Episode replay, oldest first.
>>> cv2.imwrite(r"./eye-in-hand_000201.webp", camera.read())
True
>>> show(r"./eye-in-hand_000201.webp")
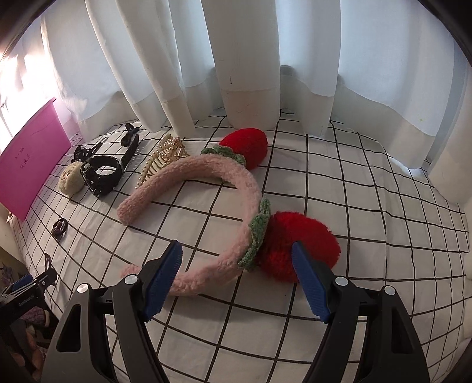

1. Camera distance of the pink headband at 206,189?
From the look of it, the pink headband at 206,189 is 203 mm from the camera.
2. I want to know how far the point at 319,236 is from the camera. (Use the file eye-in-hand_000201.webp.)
The point at 319,236 has a depth from the camera of 123 mm.
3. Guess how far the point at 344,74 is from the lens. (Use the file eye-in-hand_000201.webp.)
The distance from the camera to the point at 344,74 is 190 mm.
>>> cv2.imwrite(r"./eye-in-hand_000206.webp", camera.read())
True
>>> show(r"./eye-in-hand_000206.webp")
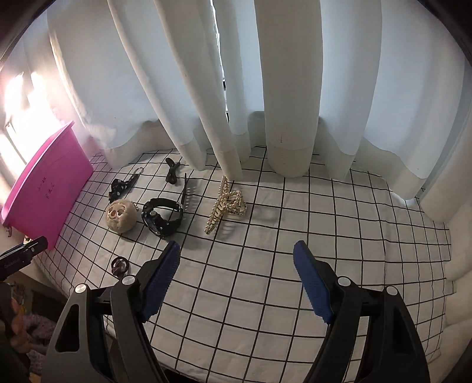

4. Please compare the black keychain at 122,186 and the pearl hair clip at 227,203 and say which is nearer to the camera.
Between the black keychain at 122,186 and the pearl hair clip at 227,203, the one closer to the camera is the pearl hair clip.
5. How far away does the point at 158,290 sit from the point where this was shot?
The estimated depth of the point at 158,290 from the camera is 74 mm.
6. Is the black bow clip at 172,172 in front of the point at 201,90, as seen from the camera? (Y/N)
N
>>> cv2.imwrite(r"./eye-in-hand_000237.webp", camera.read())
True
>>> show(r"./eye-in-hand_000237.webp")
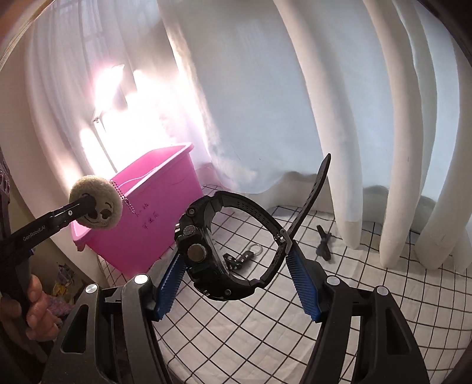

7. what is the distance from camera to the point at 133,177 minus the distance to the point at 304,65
Relative to the camera, the point at 133,177 is deeper than the point at 304,65 by 352 mm.
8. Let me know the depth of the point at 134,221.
Looking through the camera, the point at 134,221 is about 328 mm away.
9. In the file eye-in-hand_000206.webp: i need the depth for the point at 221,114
The point at 221,114 is at a depth of 239 mm.
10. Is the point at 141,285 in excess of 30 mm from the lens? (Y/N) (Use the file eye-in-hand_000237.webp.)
Y
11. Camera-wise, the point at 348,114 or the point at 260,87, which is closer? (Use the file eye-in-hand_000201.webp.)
Comparing the point at 348,114 and the point at 260,87, the smaller distance from the camera belongs to the point at 260,87.
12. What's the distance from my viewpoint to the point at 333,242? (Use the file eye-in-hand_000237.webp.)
The estimated depth of the point at 333,242 from the camera is 308 mm.
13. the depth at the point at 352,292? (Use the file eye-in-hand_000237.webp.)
From where the picture was taken, the point at 352,292 is about 61 mm away.
